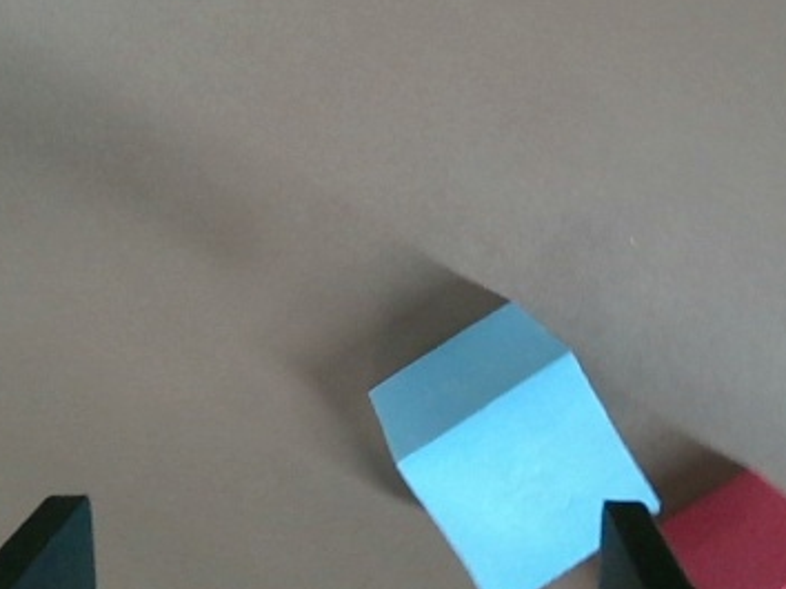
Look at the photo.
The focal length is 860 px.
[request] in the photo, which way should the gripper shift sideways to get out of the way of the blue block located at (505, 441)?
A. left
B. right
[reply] A.
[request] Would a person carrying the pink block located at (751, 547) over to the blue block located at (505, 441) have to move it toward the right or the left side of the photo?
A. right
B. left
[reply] B.
